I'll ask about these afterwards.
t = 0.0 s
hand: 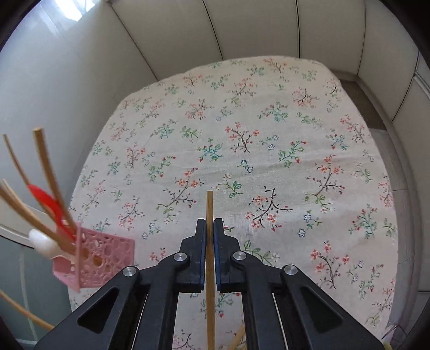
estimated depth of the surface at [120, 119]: 14.5 inches
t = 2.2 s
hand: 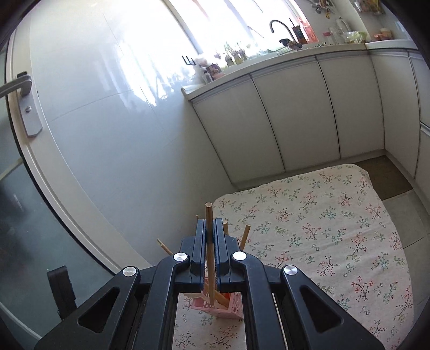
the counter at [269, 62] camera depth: 25.9 inches
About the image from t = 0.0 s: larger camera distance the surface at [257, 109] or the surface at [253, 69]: The surface at [253, 69]
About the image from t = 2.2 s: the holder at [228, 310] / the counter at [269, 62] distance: 39.0 inches
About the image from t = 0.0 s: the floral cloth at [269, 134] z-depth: 9.0 inches
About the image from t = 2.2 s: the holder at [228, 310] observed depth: 8.2 inches
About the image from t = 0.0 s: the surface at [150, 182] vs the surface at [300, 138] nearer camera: The surface at [300, 138]
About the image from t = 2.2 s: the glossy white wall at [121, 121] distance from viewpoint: 20.2 inches
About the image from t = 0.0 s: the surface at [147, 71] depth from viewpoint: 28.2 inches
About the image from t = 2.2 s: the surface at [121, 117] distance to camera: 20.4 inches
